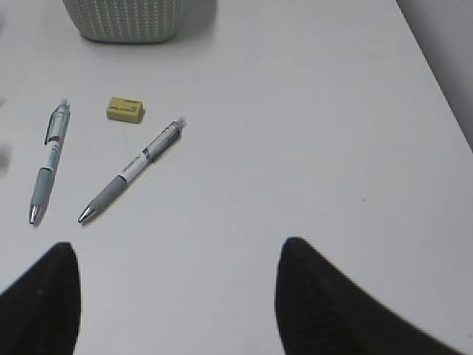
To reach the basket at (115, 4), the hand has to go left.
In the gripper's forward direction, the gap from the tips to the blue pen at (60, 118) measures 0.345 meters.
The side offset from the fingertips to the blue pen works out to 0.110 meters left.
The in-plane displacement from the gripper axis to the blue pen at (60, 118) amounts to 0.110 meters left and 0.064 meters down.
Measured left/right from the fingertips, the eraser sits 0.046 meters left.
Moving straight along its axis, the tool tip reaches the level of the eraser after 0.349 meters.
